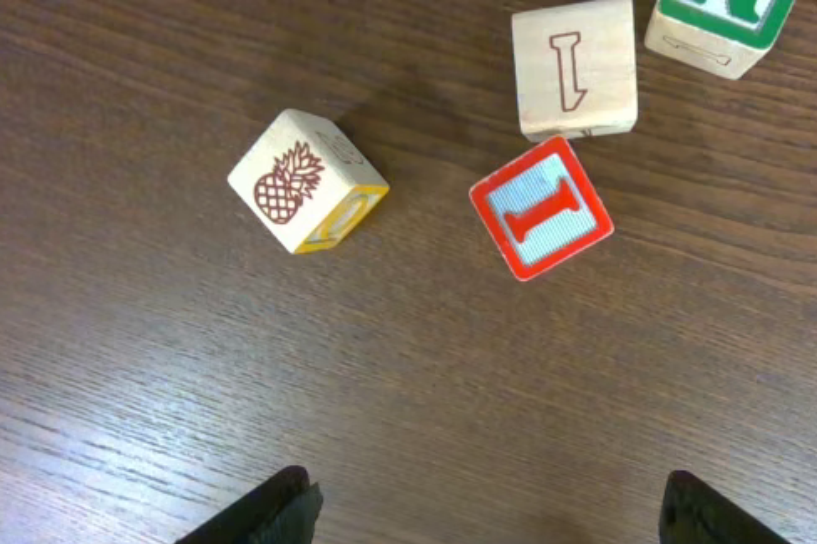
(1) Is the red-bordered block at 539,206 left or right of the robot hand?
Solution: Right
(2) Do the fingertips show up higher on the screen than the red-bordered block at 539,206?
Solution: No
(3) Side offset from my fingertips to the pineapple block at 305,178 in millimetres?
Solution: 52 mm left
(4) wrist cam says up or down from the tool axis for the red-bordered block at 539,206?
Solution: Up
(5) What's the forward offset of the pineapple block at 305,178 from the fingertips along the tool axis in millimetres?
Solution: Approximately 85 mm
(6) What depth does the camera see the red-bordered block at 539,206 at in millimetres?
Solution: Approximately 145 mm
